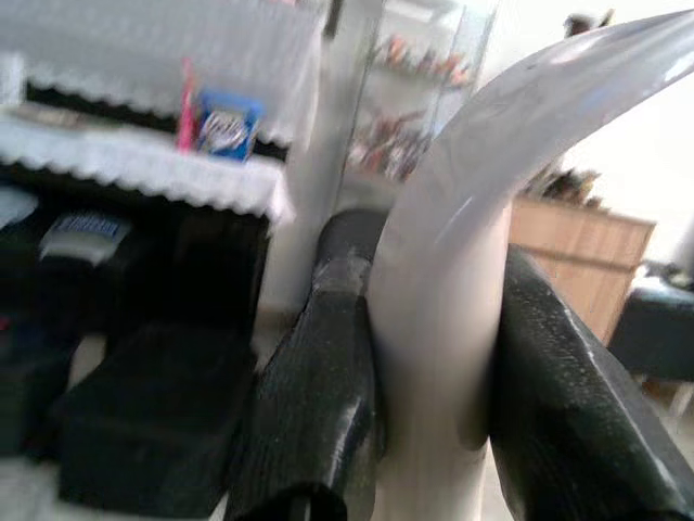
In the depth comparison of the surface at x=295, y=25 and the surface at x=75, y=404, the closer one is the surface at x=75, y=404.
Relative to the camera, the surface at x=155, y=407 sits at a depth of 91.7 cm.
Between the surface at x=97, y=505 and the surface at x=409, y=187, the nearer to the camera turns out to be the surface at x=409, y=187.
